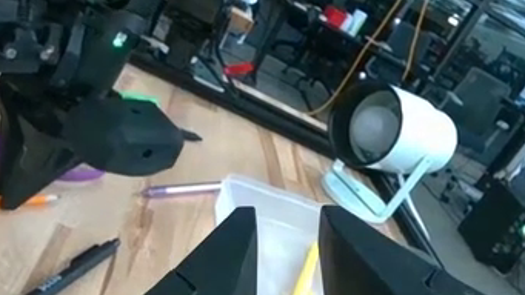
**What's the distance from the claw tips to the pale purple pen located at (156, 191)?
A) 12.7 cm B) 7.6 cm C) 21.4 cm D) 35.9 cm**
D)

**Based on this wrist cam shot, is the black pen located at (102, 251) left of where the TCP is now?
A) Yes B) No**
A)

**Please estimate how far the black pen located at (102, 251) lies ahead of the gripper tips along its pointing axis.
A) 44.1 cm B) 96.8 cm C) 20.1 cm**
C)

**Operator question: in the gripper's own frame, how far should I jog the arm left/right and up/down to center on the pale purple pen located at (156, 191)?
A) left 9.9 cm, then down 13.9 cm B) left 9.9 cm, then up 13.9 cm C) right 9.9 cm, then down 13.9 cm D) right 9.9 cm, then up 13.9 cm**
A)

